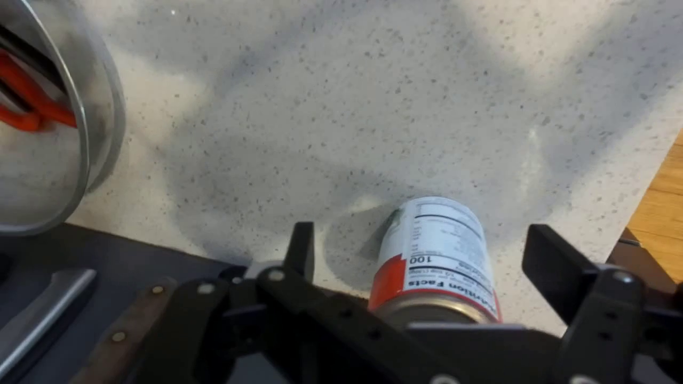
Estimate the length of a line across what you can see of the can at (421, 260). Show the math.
Physical size: about 6.6 cm
Opposite edges: (377, 262), (488, 258)
Apparent size = sqrt((488 - 377)^2 + (262 - 258)^2) = 111 px
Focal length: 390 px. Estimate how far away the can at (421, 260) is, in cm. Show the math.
Distance from the camera = focal length * physical size / apparent size = 390 * 6.6 / 111 = 23.2 cm
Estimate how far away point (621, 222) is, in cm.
26.5
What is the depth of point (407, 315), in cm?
18.8
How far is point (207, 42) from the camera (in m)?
0.266
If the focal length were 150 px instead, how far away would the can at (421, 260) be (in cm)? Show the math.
Distance from the camera = focal length * physical size / apparent size = 150 * 6.6 / 111 = 8.9 cm
